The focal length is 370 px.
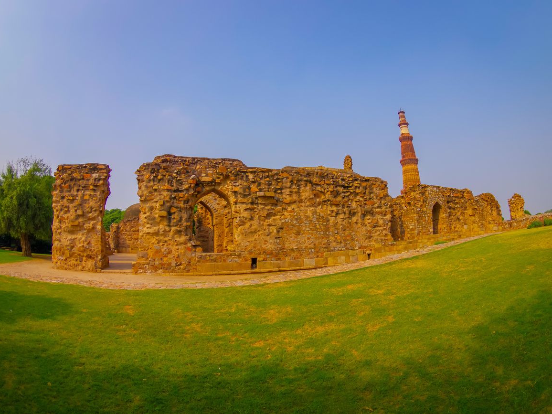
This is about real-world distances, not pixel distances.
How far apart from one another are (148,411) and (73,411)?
38.4 inches

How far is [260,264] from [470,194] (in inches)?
654

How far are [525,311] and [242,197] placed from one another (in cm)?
1248

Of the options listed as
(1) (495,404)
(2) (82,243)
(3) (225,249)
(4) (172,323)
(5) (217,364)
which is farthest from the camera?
(3) (225,249)

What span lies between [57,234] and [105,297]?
8403mm

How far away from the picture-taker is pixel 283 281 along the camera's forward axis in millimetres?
12771

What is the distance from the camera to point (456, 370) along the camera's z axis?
17.6 ft

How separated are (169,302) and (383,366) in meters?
6.10

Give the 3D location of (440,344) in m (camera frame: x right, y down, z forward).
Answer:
(2.74, 2.28, 6.13)

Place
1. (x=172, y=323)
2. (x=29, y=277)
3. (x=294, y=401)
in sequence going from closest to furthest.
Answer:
(x=294, y=401) → (x=172, y=323) → (x=29, y=277)

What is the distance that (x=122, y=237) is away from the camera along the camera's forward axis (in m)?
32.1

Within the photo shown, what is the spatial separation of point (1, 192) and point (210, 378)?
89.8 feet

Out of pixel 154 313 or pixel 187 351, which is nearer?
pixel 187 351

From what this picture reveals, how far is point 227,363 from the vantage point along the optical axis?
6556mm

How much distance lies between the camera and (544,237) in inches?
393

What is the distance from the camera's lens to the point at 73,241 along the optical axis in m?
16.6

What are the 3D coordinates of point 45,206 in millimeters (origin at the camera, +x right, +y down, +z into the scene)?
(-15067, -61, 24423)

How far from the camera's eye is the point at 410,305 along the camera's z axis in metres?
8.04

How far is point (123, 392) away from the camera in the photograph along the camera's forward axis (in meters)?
5.60

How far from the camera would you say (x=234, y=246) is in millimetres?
17061

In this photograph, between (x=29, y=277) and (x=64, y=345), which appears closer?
(x=64, y=345)

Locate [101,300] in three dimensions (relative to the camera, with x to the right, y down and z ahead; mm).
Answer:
(-4624, 2482, 9896)

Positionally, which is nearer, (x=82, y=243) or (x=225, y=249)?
(x=82, y=243)
